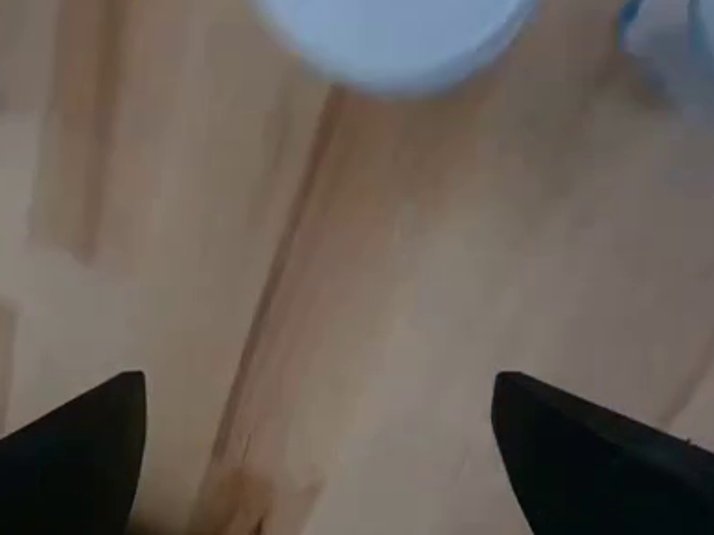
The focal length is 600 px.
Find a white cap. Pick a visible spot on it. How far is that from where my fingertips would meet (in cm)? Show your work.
Where the fingertips would meet: at (330, 404), depth ≈ 11.0 cm
White cap: at (400, 26), depth ≈ 8.9 cm
Forward = object depth - fingertip depth = 8.9 - 11.0 = -2.1 cm
Right of the fingertips ≈ 0.9 cm
Down from the fingertips ≈ -6.0 cm
Distance = sqrt(forward^2 + right^2 + down^2) = sqrt((-2.1)^2 + 0.9^2 + (-6.0)^2) = 6.4 cm
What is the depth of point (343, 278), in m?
0.208
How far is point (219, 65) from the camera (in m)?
0.190
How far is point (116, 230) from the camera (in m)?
0.221
